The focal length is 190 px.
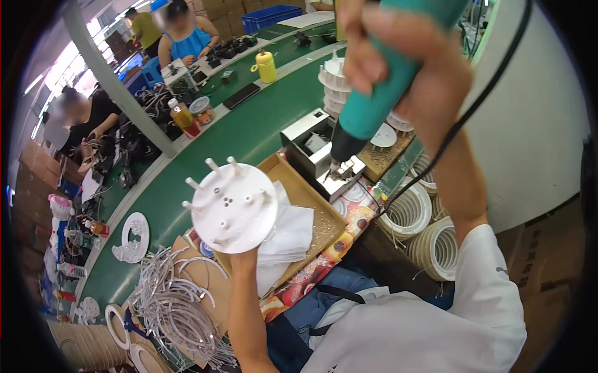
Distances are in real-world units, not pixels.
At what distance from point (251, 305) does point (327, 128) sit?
0.450 meters

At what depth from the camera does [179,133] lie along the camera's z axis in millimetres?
647

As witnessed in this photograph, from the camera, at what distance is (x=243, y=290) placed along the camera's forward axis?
0.251 m

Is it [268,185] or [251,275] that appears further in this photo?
[251,275]

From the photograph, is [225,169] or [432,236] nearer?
[225,169]

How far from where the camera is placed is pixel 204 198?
0.206m

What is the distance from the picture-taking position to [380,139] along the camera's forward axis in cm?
53.7

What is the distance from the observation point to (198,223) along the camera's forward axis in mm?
195

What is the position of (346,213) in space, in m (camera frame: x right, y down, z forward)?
(0.115, 0.079, 0.499)

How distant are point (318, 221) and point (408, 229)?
1.092ft

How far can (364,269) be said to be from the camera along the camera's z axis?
1.105m

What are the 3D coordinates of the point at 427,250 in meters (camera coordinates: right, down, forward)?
(0.392, 0.211, 0.483)

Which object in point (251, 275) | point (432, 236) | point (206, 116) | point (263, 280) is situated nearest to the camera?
point (251, 275)

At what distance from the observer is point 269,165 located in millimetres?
539

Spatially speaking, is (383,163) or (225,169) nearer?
(225,169)

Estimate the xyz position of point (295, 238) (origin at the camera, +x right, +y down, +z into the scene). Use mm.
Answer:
(-19, 132, 447)

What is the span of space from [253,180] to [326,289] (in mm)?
478

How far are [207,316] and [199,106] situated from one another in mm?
689

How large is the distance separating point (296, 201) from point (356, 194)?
0.550 feet

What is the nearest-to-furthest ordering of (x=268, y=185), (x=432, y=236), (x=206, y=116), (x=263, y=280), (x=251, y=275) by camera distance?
1. (x=268, y=185)
2. (x=251, y=275)
3. (x=263, y=280)
4. (x=432, y=236)
5. (x=206, y=116)

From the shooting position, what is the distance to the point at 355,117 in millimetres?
132

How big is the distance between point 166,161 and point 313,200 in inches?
22.77

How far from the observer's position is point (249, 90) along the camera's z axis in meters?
0.710
